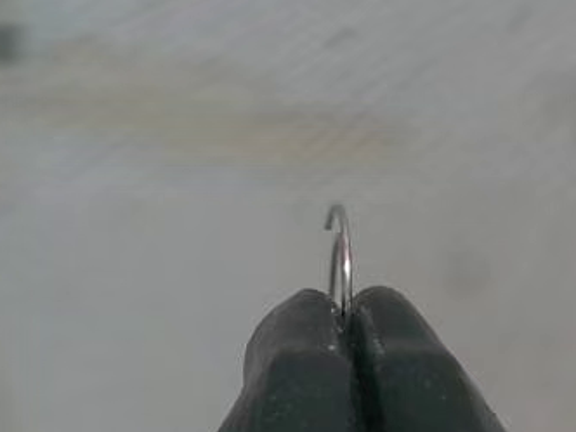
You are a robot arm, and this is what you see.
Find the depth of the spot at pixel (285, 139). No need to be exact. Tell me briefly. It's about 25 cm away.
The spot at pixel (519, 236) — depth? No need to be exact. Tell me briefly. Looks like 25 cm.
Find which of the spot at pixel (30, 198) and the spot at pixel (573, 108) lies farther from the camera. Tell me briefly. Probably the spot at pixel (30, 198).
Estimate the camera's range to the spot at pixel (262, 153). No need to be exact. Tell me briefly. Close to 25 cm.
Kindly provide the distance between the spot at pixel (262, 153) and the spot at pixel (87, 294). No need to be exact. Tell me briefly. That's roughly 10 cm.
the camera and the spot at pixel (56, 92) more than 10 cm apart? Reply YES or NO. YES
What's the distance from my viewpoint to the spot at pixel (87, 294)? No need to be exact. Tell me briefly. Close to 28 cm.
